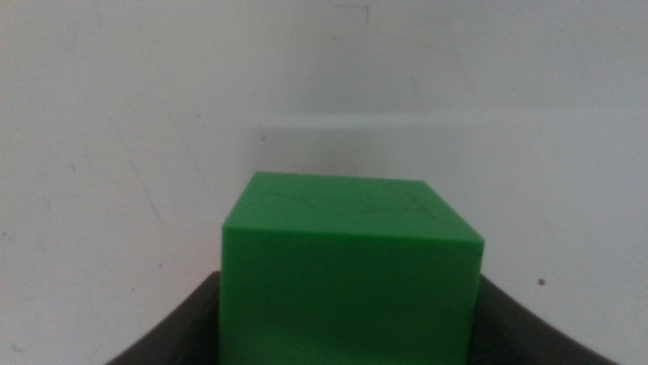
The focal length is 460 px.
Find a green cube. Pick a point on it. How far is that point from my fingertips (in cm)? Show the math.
Where the fingertips would meet: pixel (343, 295), depth ≈ 11.9 cm
Green cube: pixel (351, 251), depth ≈ 9.5 cm
Forward = object depth - fingertip depth = 9.5 - 11.9 = -2.4 cm
Right of the fingertips ≈ 0.1 cm
Down from the fingertips ≈ -1.5 cm
Total distance = sqrt(forward^2 + right^2 + down^2) = sqrt((-2.4)^2 + 0.1^2 + (-1.5)^2) = 2.8 cm
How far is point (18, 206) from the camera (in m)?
0.198
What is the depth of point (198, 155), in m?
0.200
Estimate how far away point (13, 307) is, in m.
0.202
